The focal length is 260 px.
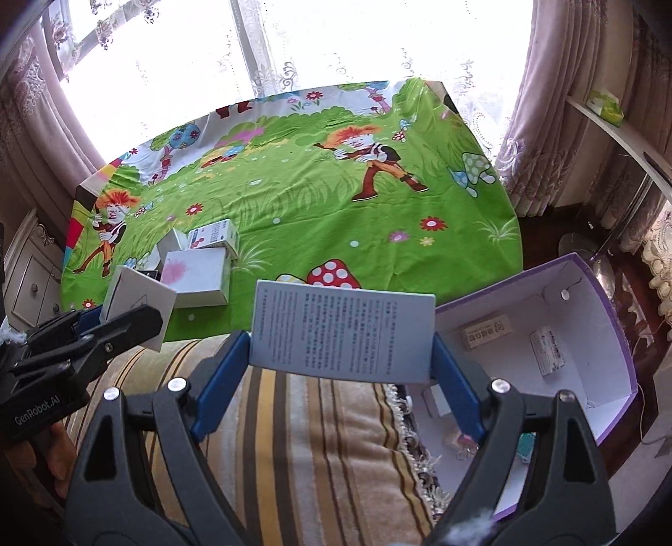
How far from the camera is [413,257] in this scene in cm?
29.6

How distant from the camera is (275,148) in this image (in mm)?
501

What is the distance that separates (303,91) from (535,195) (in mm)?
986

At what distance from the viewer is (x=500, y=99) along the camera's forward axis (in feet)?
2.247

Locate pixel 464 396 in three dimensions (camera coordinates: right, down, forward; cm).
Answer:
(4.2, 4.6, 7.2)

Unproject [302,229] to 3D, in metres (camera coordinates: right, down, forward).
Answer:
(-0.051, -0.043, 0.347)

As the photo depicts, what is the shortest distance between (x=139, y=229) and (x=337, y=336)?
1.735 feet

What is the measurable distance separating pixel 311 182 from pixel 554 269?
398 millimetres

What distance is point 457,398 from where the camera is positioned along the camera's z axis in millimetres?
77

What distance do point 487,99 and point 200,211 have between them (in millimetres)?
977

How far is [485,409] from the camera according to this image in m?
0.062

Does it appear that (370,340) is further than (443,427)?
No

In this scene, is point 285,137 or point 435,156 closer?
point 435,156

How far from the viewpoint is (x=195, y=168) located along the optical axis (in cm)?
52.2

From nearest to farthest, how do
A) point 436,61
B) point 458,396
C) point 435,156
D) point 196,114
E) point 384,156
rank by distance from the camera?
point 458,396 < point 435,156 < point 384,156 < point 436,61 < point 196,114

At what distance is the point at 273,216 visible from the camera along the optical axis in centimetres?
36.8

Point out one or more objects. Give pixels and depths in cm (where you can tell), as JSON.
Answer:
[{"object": "purple storage box", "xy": [604, 336]}, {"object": "striped cushion", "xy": [314, 441], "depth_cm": 12.5}]

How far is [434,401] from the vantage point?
0.837 ft
